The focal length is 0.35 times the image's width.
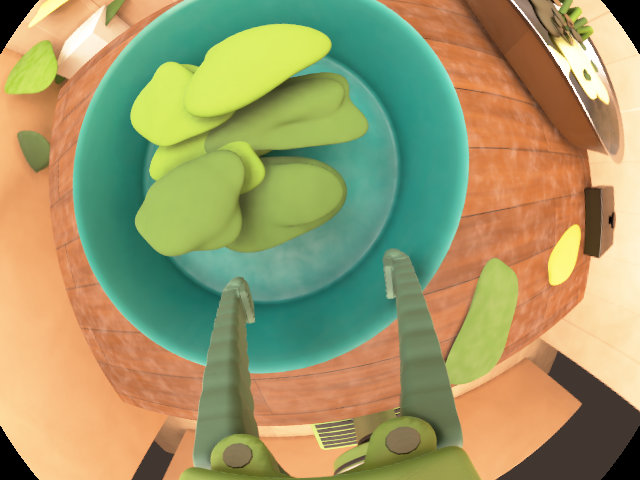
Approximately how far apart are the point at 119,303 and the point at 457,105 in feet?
1.59

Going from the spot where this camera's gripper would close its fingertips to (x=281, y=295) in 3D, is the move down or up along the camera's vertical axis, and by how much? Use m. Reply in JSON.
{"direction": "down", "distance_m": 0.055}

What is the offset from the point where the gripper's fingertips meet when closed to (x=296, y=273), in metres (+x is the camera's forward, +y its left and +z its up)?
(0.153, 0.037, -0.014)

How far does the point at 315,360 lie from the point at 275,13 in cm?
49.4

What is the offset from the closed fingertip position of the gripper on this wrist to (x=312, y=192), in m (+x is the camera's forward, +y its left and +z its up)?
(0.027, 0.005, 0.099)

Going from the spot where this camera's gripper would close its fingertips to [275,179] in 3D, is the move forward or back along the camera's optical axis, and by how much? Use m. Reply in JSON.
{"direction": "forward", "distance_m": 0.023}

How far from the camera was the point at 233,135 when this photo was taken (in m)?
0.23

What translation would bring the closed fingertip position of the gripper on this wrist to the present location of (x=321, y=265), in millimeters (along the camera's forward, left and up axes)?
(152, -6, 0)

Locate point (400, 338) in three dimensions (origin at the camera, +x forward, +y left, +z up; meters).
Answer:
(0.099, -0.040, -0.049)

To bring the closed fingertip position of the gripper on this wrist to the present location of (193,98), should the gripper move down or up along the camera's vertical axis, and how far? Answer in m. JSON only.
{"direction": "up", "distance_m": 0.199}

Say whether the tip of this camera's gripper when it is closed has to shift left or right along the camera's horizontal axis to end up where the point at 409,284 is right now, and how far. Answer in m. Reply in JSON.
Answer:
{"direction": "right", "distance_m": 0.066}

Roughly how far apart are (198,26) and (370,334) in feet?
1.66

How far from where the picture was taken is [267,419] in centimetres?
44.9

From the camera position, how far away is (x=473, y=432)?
0.94m

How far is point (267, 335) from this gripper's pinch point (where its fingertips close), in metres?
0.12

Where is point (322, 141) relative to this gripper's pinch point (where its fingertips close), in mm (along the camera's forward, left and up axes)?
(17, -6, 160)

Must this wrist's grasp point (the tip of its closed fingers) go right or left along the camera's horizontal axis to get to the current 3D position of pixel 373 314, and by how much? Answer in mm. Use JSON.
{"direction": "right", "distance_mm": 62}

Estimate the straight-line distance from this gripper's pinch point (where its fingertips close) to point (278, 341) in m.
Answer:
0.11

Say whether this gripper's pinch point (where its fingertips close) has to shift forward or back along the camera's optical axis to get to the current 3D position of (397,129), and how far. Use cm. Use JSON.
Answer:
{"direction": "forward", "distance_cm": 10.1}

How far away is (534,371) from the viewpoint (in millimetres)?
1143
